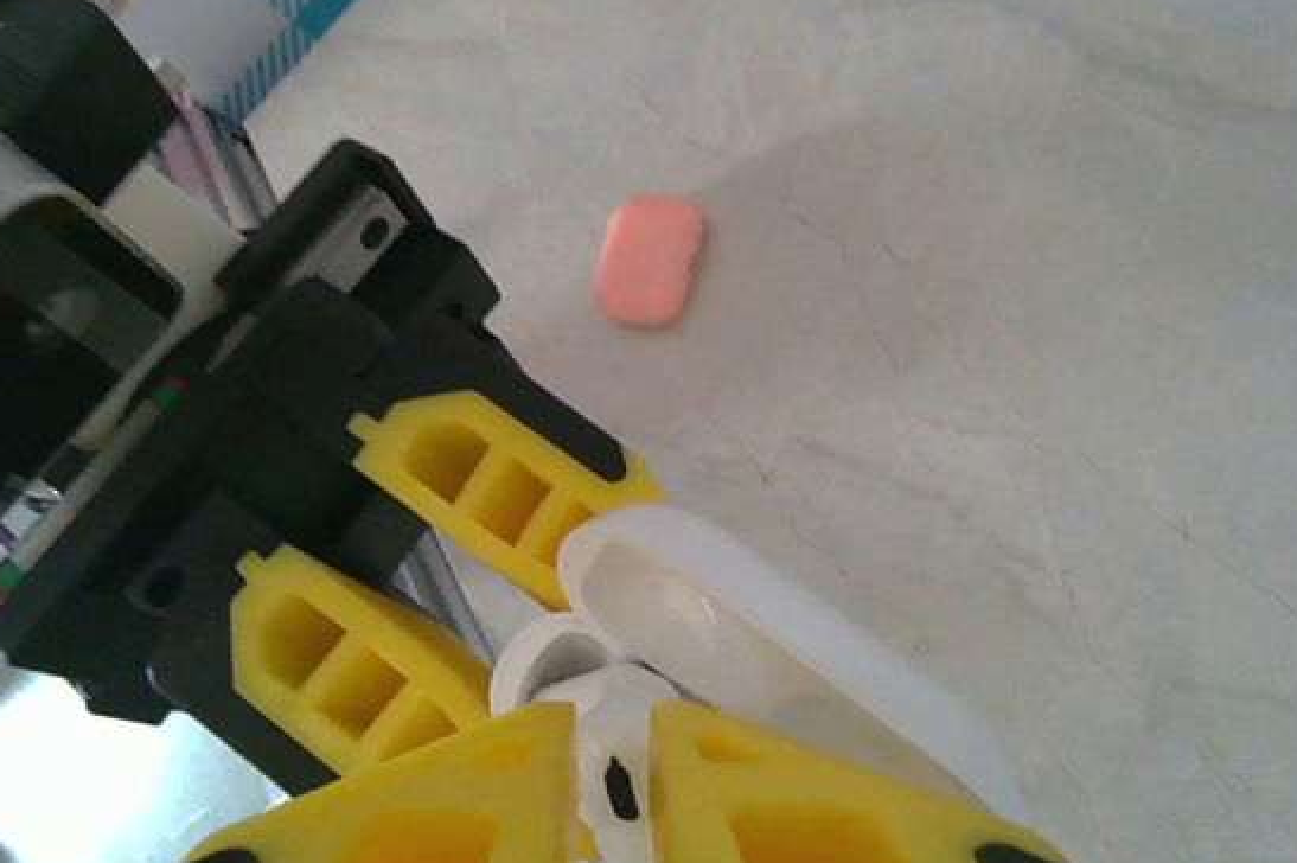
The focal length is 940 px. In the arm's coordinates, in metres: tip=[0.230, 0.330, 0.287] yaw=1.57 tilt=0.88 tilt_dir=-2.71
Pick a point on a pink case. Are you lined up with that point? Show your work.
Pink case: at (648, 259)
Going straight down, the gripper lands at: (656, 746)
Offset right in the picture ≈ -0.108 m
Offset up in the picture ≈ 0.196 m
Picture right, in the arm's axes = (cos(yaw), sin(yaw)) = (cos(1.57), sin(1.57)) = (0.001, 1.000)
Picture up, in the arm's axes = (-sin(yaw), cos(yaw)) = (-1.000, 0.001)
Move = offset right × picture right + offset up × picture up = -0.108 × (0.001, 1.000) + 0.196 × (-1.000, 0.001) = (-0.196, -0.108) m
Goal = tip + move = (0.230, 0.330) + (-0.196, -0.108) = (0.034, 0.222) m
Length of the move = √((-0.196)² + (-0.108)²) = 0.224 m
Lined up (within 0.02 m)? 0.224 ≥ 0.02, so no
